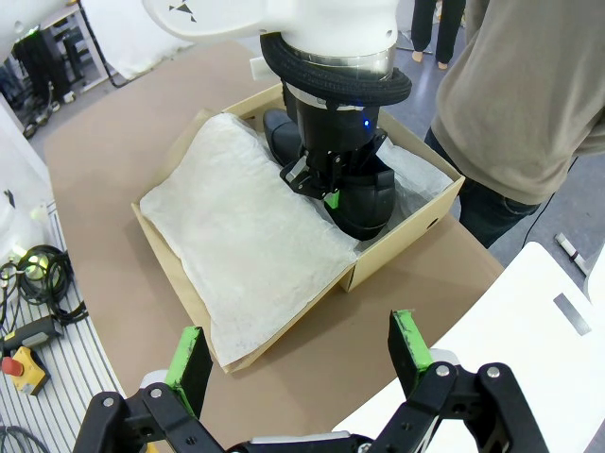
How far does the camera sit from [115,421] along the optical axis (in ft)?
0.253

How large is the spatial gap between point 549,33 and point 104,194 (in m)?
0.827

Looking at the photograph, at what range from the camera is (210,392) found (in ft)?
1.406

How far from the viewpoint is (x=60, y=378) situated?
1.793 ft

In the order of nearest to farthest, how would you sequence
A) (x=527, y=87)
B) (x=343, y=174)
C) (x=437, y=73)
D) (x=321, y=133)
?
(x=321, y=133) < (x=343, y=174) < (x=527, y=87) < (x=437, y=73)

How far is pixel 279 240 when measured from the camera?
434 mm

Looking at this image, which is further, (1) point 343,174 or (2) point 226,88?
(2) point 226,88

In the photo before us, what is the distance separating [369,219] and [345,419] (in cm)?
26.2

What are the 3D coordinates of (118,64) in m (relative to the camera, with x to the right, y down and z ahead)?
(-1.430, -1.317, 2.152)

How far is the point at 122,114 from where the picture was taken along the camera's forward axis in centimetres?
72.3

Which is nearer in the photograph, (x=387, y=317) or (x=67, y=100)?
(x=387, y=317)

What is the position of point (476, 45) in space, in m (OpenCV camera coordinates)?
(0.309, -0.337, 0.490)

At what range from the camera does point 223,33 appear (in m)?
0.181

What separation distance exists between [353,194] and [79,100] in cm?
289.8

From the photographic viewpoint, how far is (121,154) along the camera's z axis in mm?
656

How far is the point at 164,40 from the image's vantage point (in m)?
2.273

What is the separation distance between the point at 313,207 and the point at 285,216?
0.125 feet
